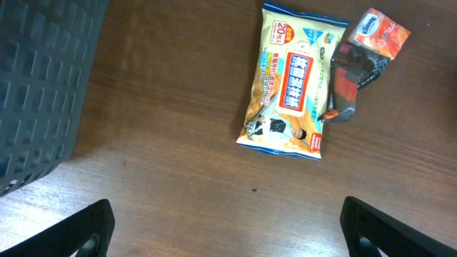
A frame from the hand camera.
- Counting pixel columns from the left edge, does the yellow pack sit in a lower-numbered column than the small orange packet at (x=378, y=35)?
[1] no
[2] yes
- 2
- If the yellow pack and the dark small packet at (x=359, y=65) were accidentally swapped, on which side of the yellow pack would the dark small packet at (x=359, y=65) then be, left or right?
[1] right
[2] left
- 2
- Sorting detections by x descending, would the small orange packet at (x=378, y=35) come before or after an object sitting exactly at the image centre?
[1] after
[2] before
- 2
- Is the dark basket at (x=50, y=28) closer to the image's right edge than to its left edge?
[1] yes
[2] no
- 2
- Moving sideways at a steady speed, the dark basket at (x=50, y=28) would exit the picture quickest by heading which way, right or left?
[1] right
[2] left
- 2
